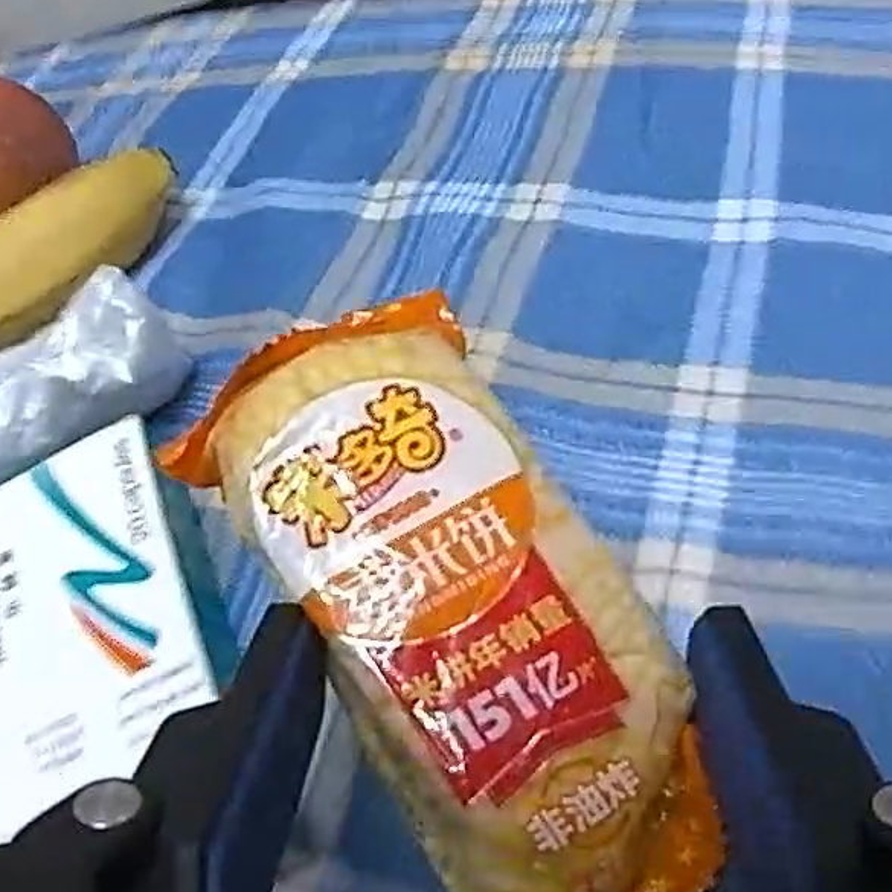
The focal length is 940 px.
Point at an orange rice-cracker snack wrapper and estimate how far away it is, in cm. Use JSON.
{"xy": [519, 700], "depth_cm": 10.9}
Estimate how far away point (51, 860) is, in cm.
6.6
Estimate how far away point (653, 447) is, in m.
0.17
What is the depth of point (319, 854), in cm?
13.1
